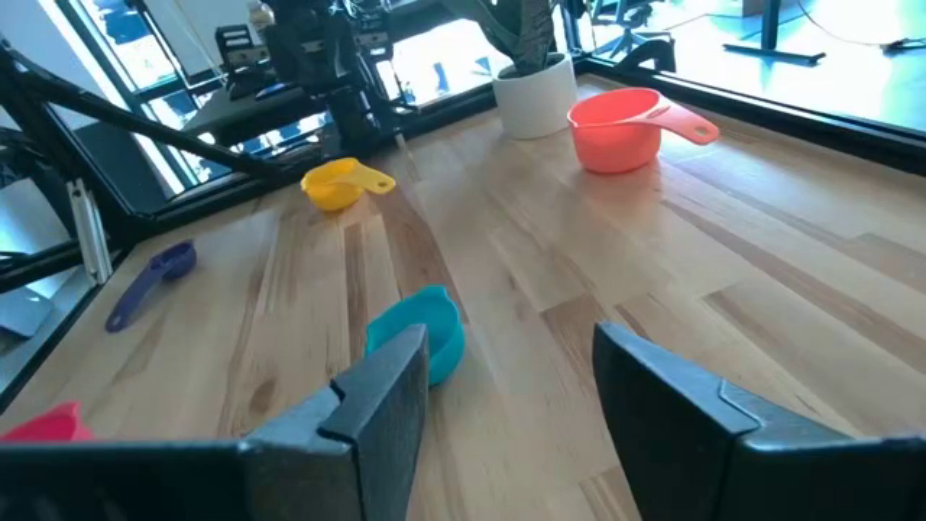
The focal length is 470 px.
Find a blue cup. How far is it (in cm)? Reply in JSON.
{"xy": [428, 308], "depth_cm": 30.3}
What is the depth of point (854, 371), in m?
0.218
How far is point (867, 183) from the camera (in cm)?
32.4
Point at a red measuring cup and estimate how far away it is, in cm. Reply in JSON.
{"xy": [622, 130], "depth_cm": 40.4}
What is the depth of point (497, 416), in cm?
25.7
